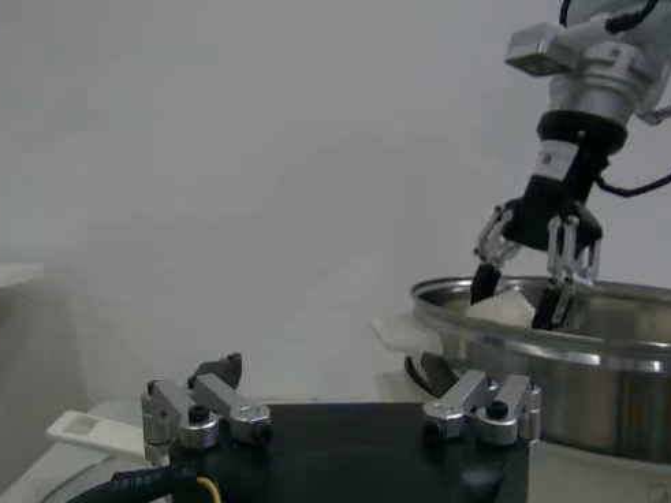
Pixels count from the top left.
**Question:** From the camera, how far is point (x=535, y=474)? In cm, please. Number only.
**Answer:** 31.0

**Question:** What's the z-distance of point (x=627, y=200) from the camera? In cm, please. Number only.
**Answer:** 69.3

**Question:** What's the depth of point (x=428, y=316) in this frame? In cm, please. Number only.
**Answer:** 36.4

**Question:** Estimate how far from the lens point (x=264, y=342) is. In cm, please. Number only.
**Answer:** 68.7

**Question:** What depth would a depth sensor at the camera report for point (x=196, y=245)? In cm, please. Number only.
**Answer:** 66.2

